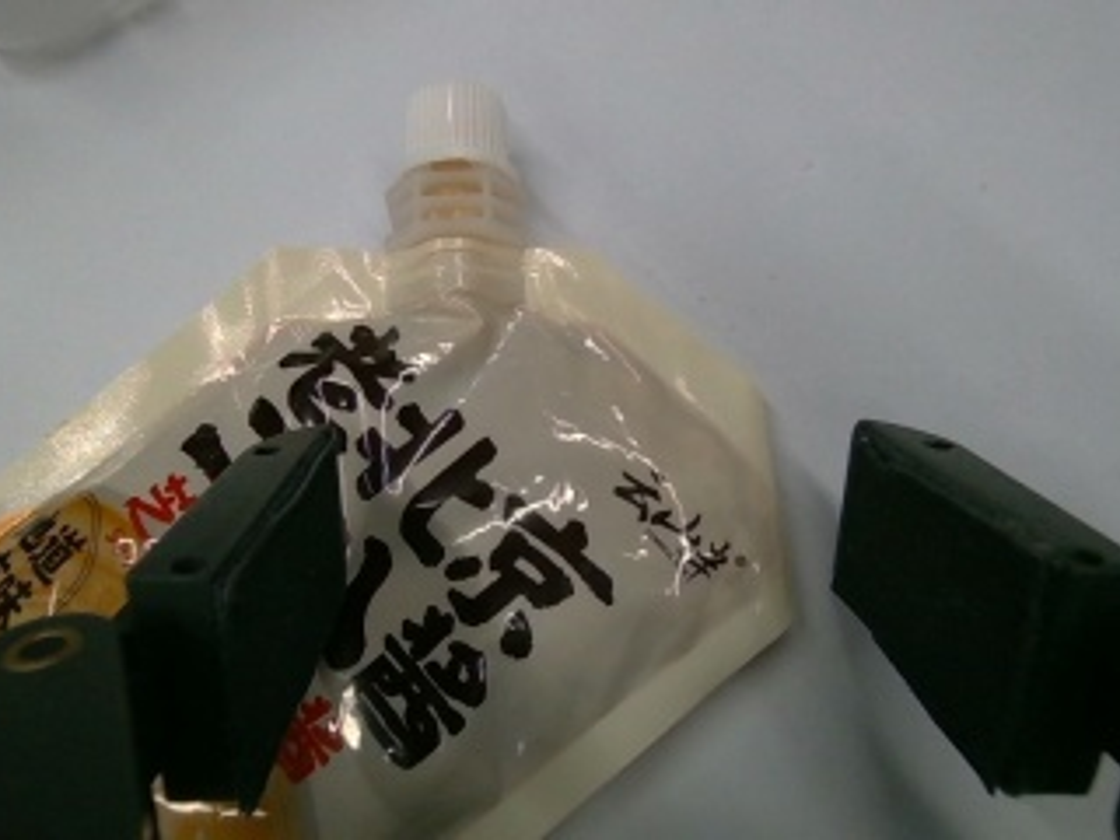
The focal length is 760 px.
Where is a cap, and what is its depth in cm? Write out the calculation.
Pixel: (456, 113)
Edge pixels: (411, 122), (505, 129)
Size in pixels = √((505 - 411)² + (129 - 122)²) = 94 px
Physical size ≈ 1.5 cm
Depth = focal length × physical size / size in pixels = 760 × 1.5 / 94 = 12.1 cm
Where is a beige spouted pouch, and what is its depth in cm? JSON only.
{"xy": [568, 589], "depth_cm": 9.3}
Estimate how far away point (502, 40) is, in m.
0.148
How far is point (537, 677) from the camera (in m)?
0.091
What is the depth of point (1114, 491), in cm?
10.2
